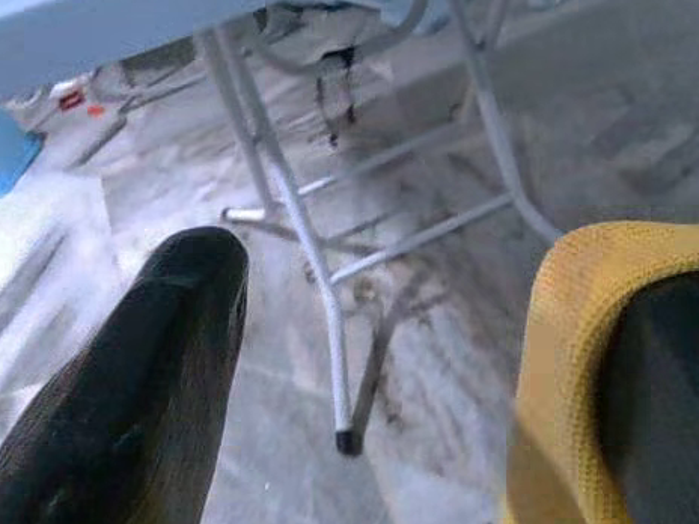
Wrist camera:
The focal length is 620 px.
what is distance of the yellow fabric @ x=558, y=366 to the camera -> 8.5 centimetres.
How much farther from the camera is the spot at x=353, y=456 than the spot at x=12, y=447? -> 81.7 centimetres.
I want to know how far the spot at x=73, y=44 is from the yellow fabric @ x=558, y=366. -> 29.1 centimetres.
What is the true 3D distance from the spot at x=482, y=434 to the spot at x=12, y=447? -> 85.2 centimetres.
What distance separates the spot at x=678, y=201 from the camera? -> 102.1 centimetres.
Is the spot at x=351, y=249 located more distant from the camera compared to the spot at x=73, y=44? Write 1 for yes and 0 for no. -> 1
